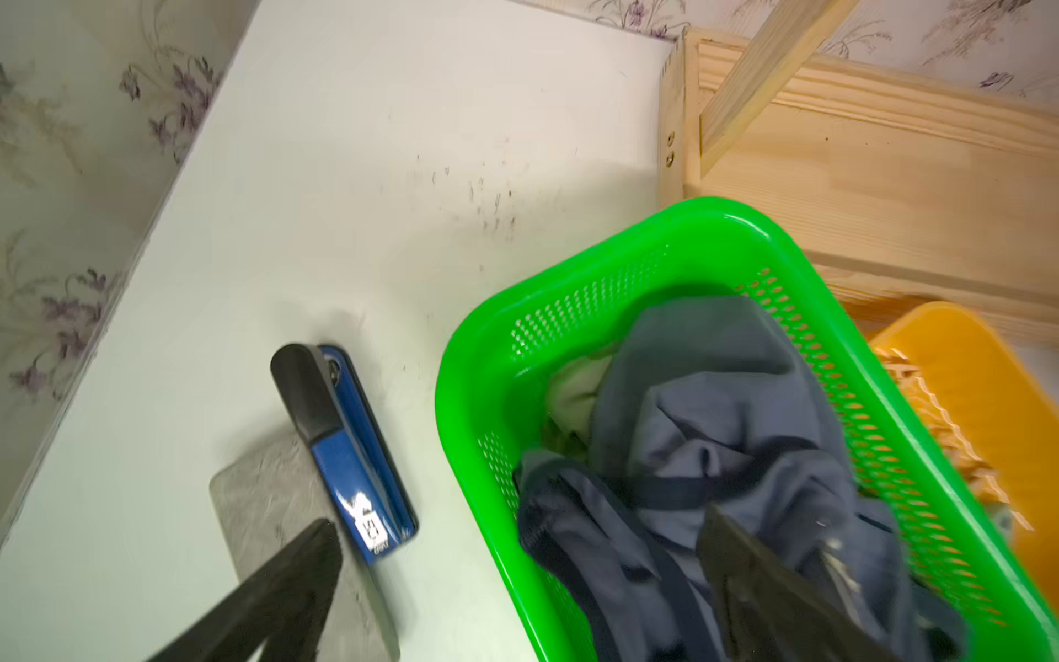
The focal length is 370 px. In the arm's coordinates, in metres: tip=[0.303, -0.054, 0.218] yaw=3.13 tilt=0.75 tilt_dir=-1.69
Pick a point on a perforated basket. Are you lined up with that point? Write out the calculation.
Perforated basket: pixel (707, 246)
Going straight down, the gripper lands at: (503, 485)
Error right in the image ≈ 0.150 m
Error up in the image ≈ 0.150 m
Image right, in the arm's axes = (cos(yaw), sin(yaw)) = (cos(3.13), sin(3.13)) = (-1.000, 0.012)
Image up, in the arm's axes = (-sin(yaw), cos(yaw)) = (-0.012, -1.000)
Move = error right × image right + error up × image up = 0.150 × (-1.000, 0.012) + 0.150 × (-0.012, -1.000) = (-0.152, -0.148) m
Target = tip + move = (0.303, -0.054) + (-0.152, -0.148) = (0.151, -0.202) m
Distance to move = √((-0.152)² + (-0.148)²) = 0.212 m
Lined up (within 0.02 m)? 0.212 ≥ 0.02, so no
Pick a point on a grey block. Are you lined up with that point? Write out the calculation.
Grey block: pixel (269, 492)
Going straight down, the gripper lands at: (503, 485)
Error right in the image ≈ -0.150 m
Error up in the image ≈ -0.008 m
Image right, in the arm's axes = (cos(yaw), sin(yaw)) = (cos(3.13), sin(3.13)) = (-1.000, 0.012)
Image up, in the arm's axes = (-sin(yaw), cos(yaw)) = (-0.012, -1.000)
Move = error right × image right + error up × image up = -0.150 × (-1.000, 0.012) + (-0.008) × (-0.012, -1.000) = (0.150, 0.006) m
Target = tip + move = (0.303, -0.054) + (0.150, 0.006) = (0.453, -0.048) m
Distance to move = √(0.150² + 0.006²) = 0.150 m
Lined up (within 0.02 m)? 0.150 ≥ 0.02, so no
